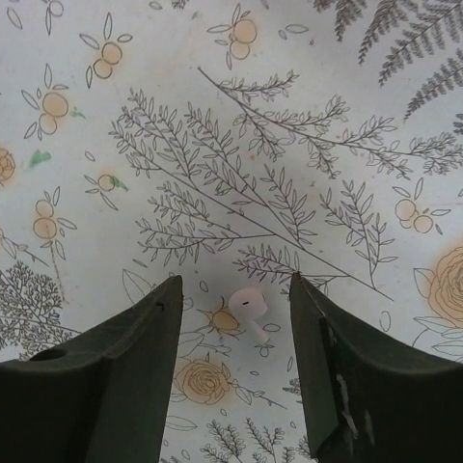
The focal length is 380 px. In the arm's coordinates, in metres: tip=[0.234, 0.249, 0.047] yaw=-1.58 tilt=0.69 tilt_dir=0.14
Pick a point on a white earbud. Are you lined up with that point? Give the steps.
White earbud: at (246, 304)
Spot straight below the gripper: (245, 261)
Gap right in the picture ≈ 0.001 m
Gap up in the picture ≈ -0.022 m
Picture right, in the arm's axes = (cos(yaw), sin(yaw)) = (cos(-1.58), sin(-1.58)) = (-0.009, -1.000)
Picture up, in the arm's axes = (-sin(yaw), cos(yaw)) = (1.000, -0.009)
Move = gap right × picture right + gap up × picture up = 0.001 × (-0.009, -1.000) + (-0.022) × (1.000, -0.009) = (-0.022, -0.001) m
New position = tip + move = (0.234, 0.249) + (-0.022, -0.001) = (0.212, 0.248) m
Length of the move = √((-0.022)² + (-0.001)²) = 0.022 m
Lined up (within 0.02 m)? 0.022 ≥ 0.02, so no
